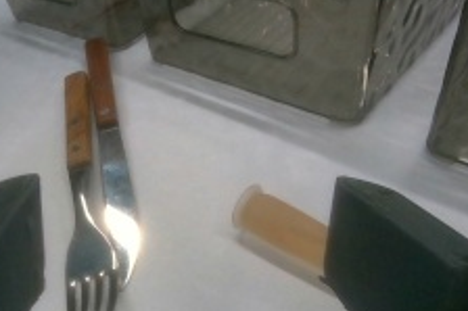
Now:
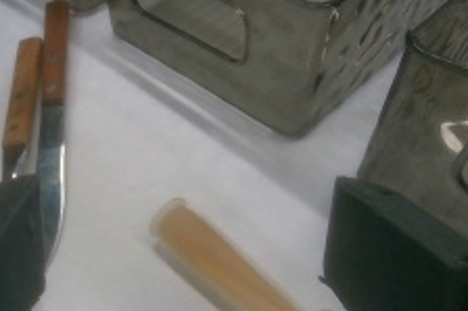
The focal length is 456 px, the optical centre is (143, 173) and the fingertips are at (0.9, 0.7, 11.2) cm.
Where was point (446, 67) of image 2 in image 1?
out of view
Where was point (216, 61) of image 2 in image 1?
[264, 63]
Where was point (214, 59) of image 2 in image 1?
[262, 61]
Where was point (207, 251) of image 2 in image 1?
[296, 230]
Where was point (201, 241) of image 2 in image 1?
[288, 221]
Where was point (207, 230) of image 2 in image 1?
[292, 211]
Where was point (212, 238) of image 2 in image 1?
[298, 218]
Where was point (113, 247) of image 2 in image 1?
[195, 244]
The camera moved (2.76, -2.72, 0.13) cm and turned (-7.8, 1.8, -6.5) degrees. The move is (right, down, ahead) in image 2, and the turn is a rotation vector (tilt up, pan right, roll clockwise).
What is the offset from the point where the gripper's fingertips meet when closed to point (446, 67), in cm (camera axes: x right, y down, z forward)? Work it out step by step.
Same point in image 1: out of view, so can't triangulate
Depth by eye ~ 14.4 cm
Right of the camera = (x - centre x) * depth / focal length = (446 - 143) * 14.4 / 456 = 9.6 cm
Down from the camera = (y - centre y) * depth / focal length = (67 - 173) * 14.4 / 456 = -3.3 cm
From the fingertips = (right, down, depth) - fingertips = (9.6, -3.3, 14.4) - (0.9, 0.7, 11.2) = (8.7, -4.0, 3.2) cm
Between the fingers? no
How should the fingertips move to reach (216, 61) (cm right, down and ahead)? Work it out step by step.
Same point in image 1: (264, 63)
Lens distortion: small
Corrected for the turn = (264, 63) rotated by (7.8, -1.8, 6.5) degrees = (269, 10)
Shift in x = 269 - 216 = 53 px
Pixels from centre = 269 - 143 = 126 px
Depth = (focal length * move right - pixels from centre * move ahead) / shift = (456 * 2.76 - 126 * 0.13) / 53 = (1258.56 - 16.38) / 53 = 1242.18 / 53 = 23.4 cm
Right of the camera = (x - centre x) * depth / focal length = (216 - 143) * 23.4 / 456 = 3.7 cm
Down from the camera = (y - centre y) * depth / focal length = (61 - 173) * 23.4 / 456 = -5.7 cm
From the fingertips = (right, down, depth) - fingertips = (3.7, -5.7, 23.4) - (0.9, 0.7, 11.2) = (2.8, -6.4, 12.2) cm
Between the fingers? no
